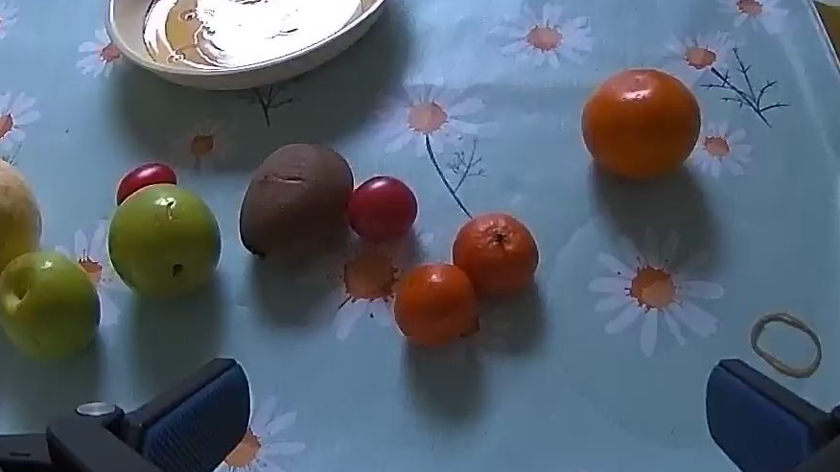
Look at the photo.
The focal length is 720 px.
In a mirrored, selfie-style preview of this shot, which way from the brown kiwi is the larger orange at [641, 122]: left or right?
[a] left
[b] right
[a]

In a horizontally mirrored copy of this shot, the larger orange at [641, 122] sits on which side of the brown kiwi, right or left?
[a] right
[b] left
[b]

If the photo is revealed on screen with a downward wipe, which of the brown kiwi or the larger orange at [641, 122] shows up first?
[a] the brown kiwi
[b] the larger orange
[b]

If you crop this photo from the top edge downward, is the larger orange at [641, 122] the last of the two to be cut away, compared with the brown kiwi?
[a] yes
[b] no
[b]

